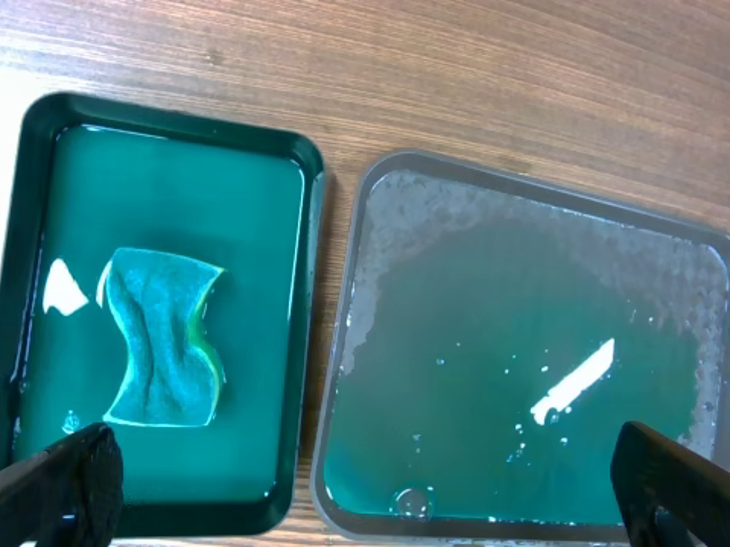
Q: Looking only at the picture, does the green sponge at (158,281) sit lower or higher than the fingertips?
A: The green sponge at (158,281) is higher in the picture.
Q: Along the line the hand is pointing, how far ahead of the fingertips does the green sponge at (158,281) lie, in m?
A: The approach-axis offset between the TCP and the green sponge at (158,281) is 0.211 meters.
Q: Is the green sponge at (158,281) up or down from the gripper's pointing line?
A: For pointing at the green sponge at (158,281), the required vertical shift in gripper coordinates is down.
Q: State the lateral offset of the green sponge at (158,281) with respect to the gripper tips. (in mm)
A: Laterally, the green sponge at (158,281) lies away from the gripper tips by 133 millimeters to the left.
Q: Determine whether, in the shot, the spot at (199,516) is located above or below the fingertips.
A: The spot at (199,516) appears below the fingertips in the shot.
